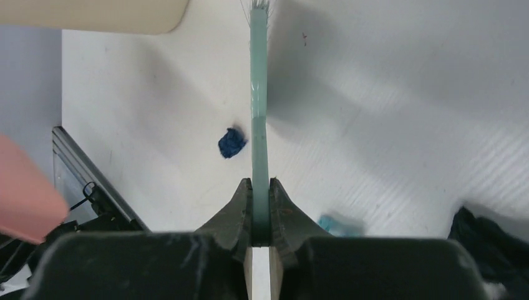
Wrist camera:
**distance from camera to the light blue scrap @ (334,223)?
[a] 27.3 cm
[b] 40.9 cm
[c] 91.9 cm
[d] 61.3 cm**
a

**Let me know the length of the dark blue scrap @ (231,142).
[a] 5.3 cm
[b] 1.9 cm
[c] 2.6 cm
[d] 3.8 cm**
d

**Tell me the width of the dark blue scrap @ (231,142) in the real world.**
2.6 cm.

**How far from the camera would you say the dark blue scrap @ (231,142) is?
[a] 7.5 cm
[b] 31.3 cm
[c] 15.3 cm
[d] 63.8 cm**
b

